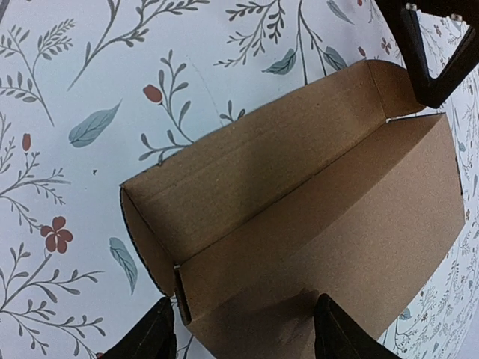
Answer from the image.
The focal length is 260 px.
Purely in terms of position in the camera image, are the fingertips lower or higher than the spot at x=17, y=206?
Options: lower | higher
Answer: lower
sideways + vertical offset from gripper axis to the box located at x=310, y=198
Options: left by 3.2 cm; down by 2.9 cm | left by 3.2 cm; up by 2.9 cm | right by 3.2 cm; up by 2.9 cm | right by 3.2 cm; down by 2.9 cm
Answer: right by 3.2 cm; up by 2.9 cm
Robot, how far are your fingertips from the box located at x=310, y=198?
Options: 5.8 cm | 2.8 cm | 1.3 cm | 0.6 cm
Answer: 5.8 cm
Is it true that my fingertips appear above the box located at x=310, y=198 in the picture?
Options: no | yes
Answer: no
